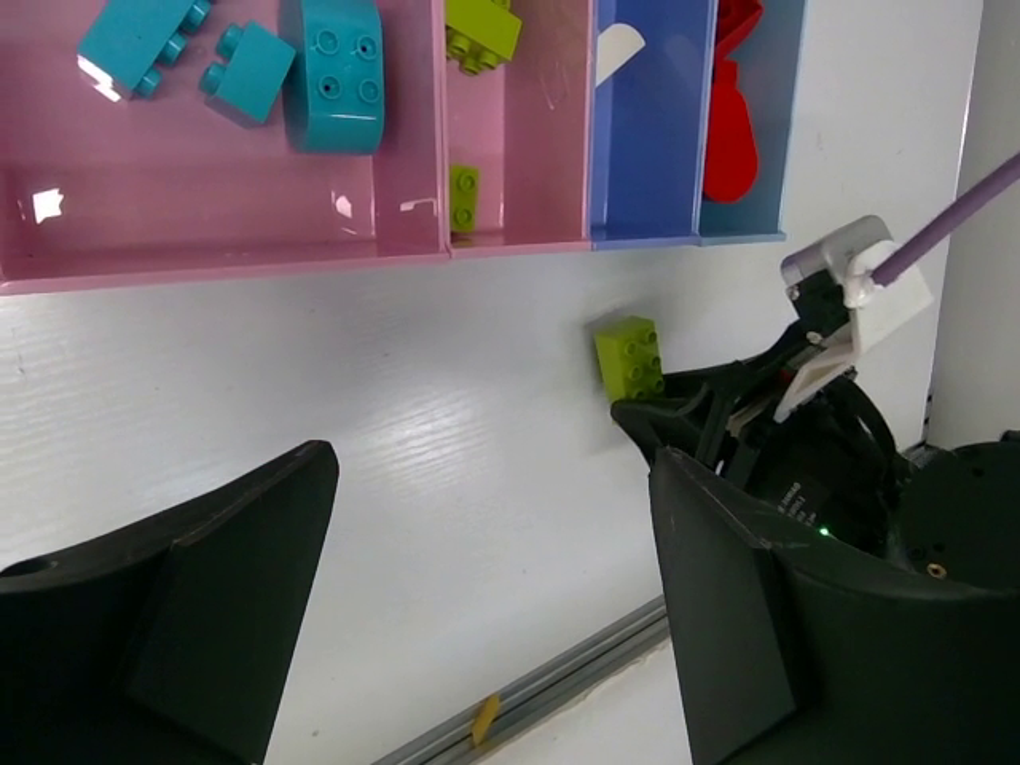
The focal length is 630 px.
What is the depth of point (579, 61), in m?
0.276
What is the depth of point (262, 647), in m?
0.108
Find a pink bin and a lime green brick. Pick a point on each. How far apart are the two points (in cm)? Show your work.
Pink bin: at (129, 192), depth ≈ 25.0 cm
Lime green brick: at (628, 343), depth ≈ 36.7 cm
Difference across the image ≈ 22.9 cm
Depth difference = 36.7 − 25.0 = 11.7 cm
Straight-line distance = √(difference across the image² + depth difference²) = √(22.9² + 11.7²) = 25.7 cm
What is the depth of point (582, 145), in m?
0.283
